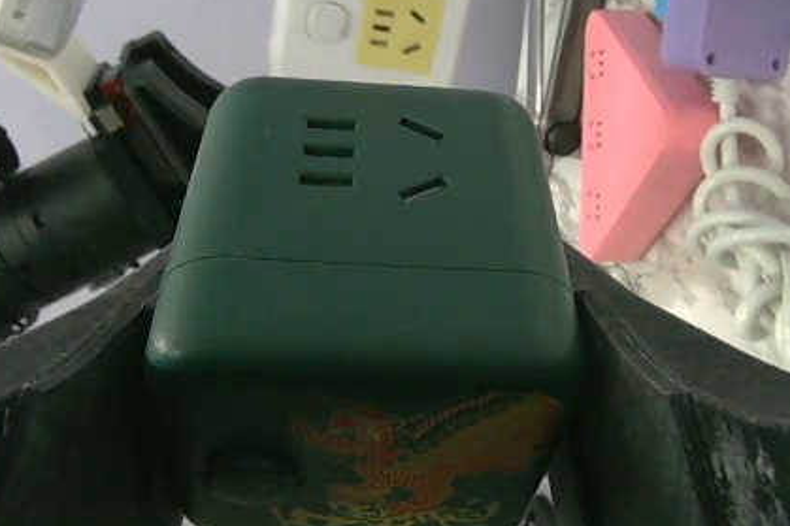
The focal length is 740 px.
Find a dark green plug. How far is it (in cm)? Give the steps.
Location: (366, 347)
Edges: (156, 304), (573, 317)
Size in pixels = √((573 − 156)² + (317 − 304)²) = 417 px
Real size ≈ 5.4 cm
Distance from the camera = focal length × real size ÷ size in pixels = 740 × 5.4 ÷ 417 = 9.6 cm
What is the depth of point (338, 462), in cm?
10.4
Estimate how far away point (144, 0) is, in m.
0.59
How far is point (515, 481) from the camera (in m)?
0.11
